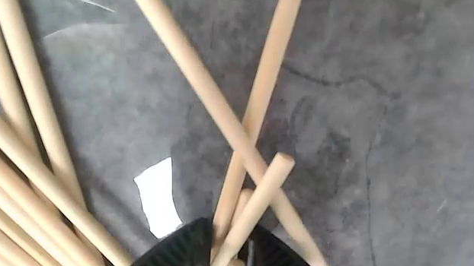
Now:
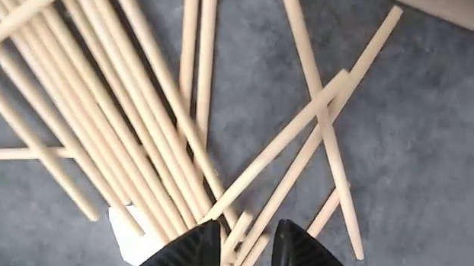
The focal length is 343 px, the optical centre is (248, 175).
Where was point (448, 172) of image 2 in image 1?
[444, 160]
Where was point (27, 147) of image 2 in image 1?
out of view
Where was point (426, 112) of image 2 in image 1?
[392, 81]
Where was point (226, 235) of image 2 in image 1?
out of view
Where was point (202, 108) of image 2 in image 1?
[59, 144]
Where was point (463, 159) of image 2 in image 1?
[464, 138]
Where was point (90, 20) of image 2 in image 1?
out of view
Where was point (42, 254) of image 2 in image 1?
out of view
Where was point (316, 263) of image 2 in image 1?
on the gripper
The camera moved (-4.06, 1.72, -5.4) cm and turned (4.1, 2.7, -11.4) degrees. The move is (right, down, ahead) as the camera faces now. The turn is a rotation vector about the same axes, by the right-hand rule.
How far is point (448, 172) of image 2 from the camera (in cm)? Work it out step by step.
Same point in image 1: (444, 160)
Lens distortion: small
Corrected for the turn = (444, 160) rotated by (-4.1, -2.7, 11.4) degrees = (421, 221)
Parallax in y = 221 - 172 = 49 px
Pixels from centre = 221 - 175 = 46 px
Depth = (focal length * move down - pixels from centre * move ahead) / parallax = (343 * 1.72 - 46 * (-5.4)) / 49 = (589.96 - (-248.4)) / 49 = 838.36 / 49 = 17.1 cm
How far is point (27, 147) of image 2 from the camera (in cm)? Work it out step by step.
Same point in image 1: out of view, so can't triangulate
Depth: about 17.3 cm
